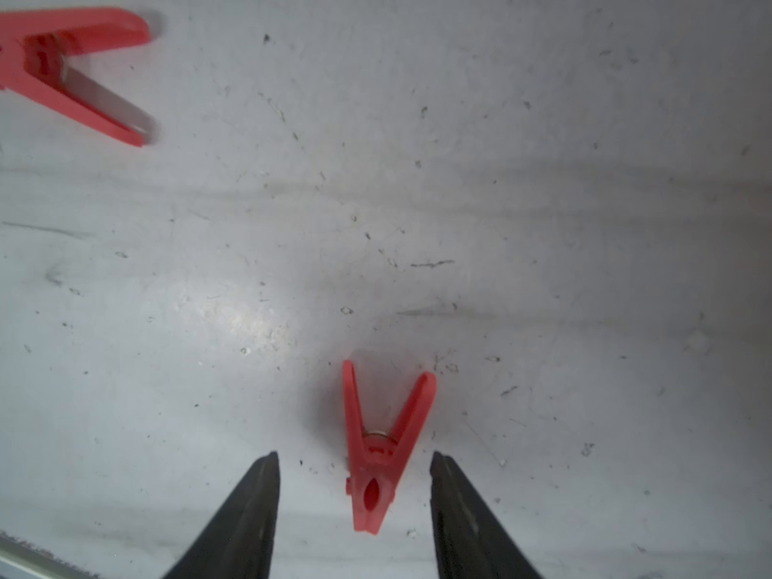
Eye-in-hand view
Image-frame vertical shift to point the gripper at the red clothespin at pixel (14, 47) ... up
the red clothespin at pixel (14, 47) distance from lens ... 9 cm
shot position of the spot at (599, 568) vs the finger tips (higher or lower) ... lower
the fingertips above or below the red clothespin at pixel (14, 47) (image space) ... below
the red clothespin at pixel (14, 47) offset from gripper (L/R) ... left: 10 cm
